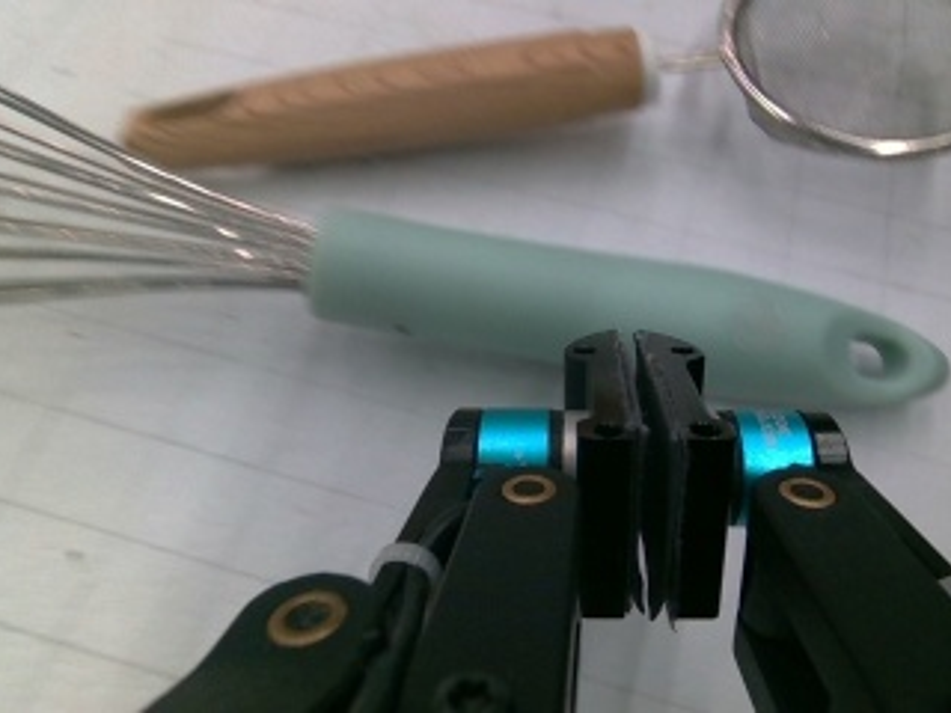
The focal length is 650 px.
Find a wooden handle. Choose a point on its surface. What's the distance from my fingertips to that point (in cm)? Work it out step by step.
Where the fingertips would meet: pixel (620, 398), depth: about 11.4 cm
Wooden handle: pixel (479, 93), depth: about 14.0 cm
Forward = object depth - fingertip depth = 14.0 - 11.4 = 2.6 cm
Right of the fingertips: about -2.8 cm
Down from the fingertips: about -6.4 cm
Total distance = sqrt(forward^2 + right^2 + down^2) = sqrt(2.6^2 + (-2.8)^2 + (-6.4)^2) = 7.5 cm
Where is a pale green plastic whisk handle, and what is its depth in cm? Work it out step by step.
Pixel: (506, 295)
Edges: (316, 255), (943, 376)
Span in the image = sqrt((943 - 316)^2 + (376 - 255)^2) = 639 px
True span: about 13.1 cm
Distance = focal length * true span / span in the image = 650 * 13.1 / 639 = 13.3 cm
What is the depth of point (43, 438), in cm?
13.1
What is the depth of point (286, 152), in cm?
14.6
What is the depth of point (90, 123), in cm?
16.0
